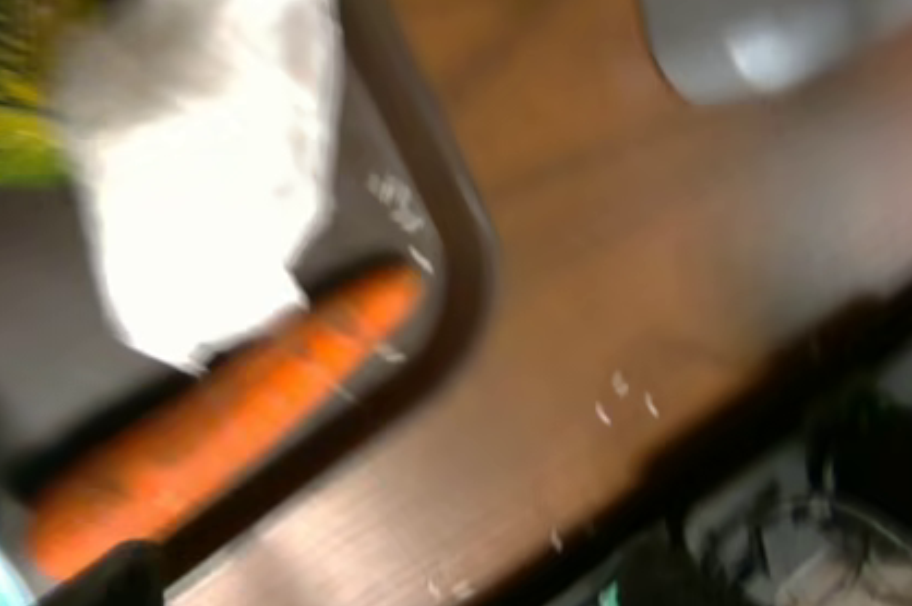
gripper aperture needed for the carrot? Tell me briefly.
2.9 cm, roughly.
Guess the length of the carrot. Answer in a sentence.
It comes to about 13.8 cm.
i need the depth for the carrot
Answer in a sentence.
I'd estimate 20.4 cm.
